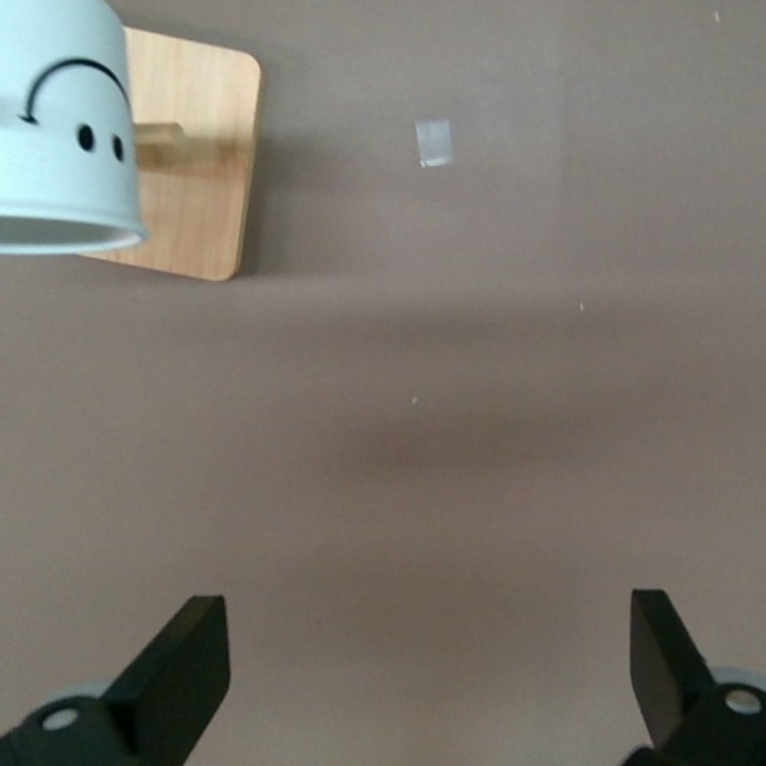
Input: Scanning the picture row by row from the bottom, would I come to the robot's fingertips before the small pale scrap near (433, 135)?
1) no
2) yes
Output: 2
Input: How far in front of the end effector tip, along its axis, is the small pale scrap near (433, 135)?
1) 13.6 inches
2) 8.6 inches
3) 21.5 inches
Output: 1
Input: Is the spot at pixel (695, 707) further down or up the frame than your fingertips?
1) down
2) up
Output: 1
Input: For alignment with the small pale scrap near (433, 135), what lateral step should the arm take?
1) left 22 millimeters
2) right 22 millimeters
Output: 1
